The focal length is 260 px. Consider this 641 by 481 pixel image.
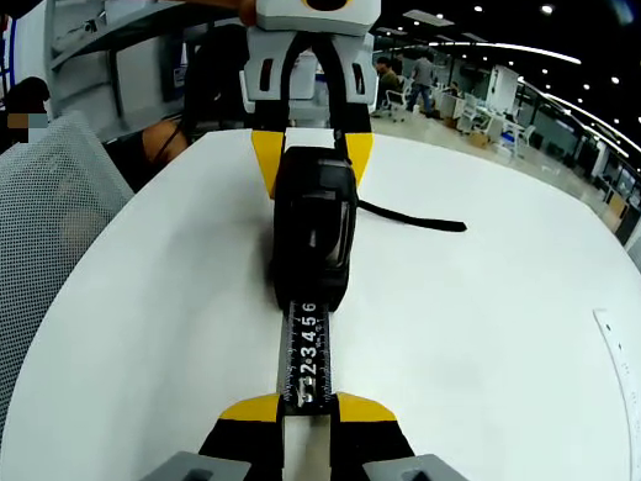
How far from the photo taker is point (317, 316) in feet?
0.47

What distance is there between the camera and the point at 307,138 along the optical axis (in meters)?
0.46

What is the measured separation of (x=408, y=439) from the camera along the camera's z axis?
0.332ft

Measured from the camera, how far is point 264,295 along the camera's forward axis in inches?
6.68

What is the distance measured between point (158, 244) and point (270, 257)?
0.11m

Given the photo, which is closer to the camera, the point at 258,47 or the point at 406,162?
the point at 258,47

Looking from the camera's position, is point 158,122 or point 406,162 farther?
point 158,122

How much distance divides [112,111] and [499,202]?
246.1 cm

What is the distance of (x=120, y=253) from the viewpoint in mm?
189

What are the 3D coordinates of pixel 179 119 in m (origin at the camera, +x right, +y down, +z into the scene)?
(-0.591, -0.538, 0.915)

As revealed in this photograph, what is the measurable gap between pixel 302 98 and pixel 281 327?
3.615ft

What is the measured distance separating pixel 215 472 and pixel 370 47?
0.24 metres

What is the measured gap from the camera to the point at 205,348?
0.439 feet

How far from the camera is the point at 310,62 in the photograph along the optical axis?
899 mm

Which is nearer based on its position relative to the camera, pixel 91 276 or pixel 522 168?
pixel 91 276

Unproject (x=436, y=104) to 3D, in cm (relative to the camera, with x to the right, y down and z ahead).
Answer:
(226.1, -270.1, 423.3)

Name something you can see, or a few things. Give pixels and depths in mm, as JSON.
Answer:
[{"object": "case", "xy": [314, 227], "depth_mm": 130}, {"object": "blade", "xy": [303, 357], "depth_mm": 123}]

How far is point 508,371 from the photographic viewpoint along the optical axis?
131 mm
